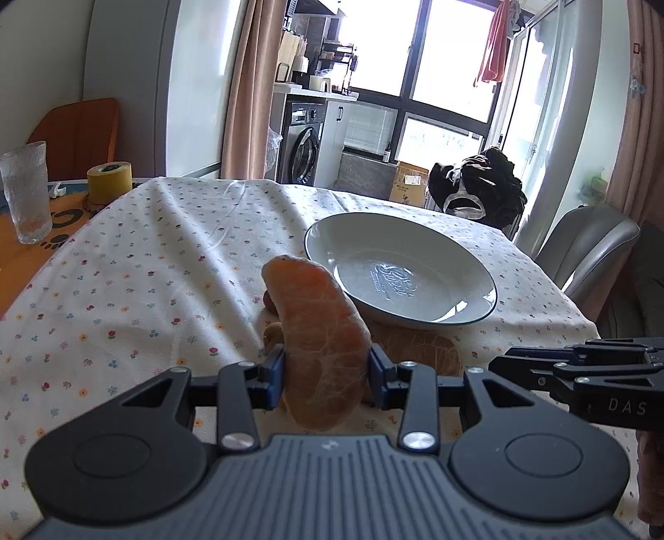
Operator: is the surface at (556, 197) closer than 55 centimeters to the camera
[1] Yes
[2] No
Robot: 2
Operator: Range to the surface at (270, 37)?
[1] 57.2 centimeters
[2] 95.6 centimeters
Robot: 2
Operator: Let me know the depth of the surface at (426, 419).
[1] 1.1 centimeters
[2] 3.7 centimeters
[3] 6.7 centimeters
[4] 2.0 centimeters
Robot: 3
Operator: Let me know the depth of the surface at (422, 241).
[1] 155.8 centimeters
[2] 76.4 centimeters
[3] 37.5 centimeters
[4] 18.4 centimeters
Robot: 3
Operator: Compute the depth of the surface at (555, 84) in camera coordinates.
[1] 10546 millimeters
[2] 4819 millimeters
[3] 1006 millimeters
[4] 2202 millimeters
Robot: 3
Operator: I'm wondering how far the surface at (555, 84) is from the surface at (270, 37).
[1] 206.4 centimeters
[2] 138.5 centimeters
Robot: 2
